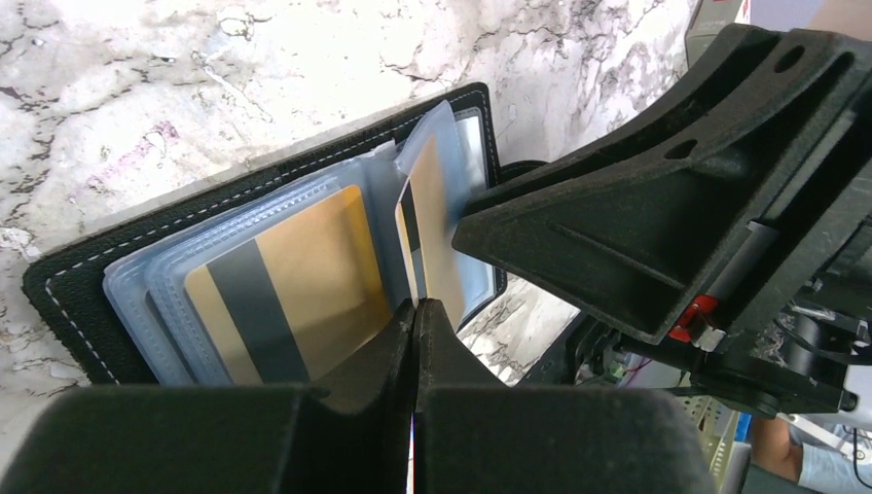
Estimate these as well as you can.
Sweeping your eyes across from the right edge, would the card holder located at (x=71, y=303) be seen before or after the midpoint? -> After.
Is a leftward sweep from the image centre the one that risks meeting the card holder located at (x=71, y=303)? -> Yes.
